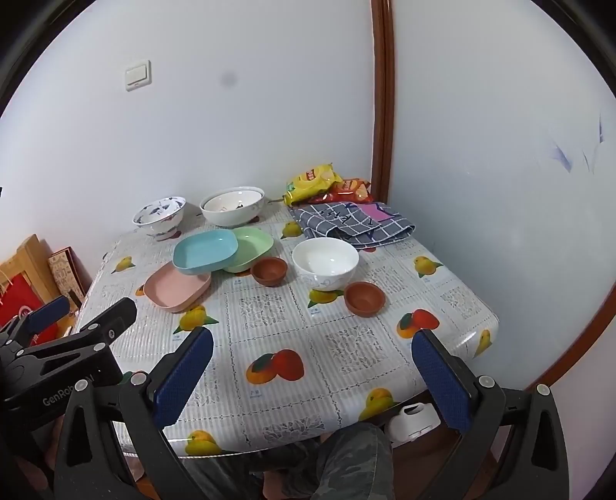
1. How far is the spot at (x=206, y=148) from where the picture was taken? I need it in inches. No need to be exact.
25 inches
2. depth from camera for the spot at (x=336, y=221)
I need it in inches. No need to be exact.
23 inches
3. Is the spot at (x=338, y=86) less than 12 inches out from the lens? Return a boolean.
false
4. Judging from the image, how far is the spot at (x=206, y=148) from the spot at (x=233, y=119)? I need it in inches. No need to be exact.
5 inches
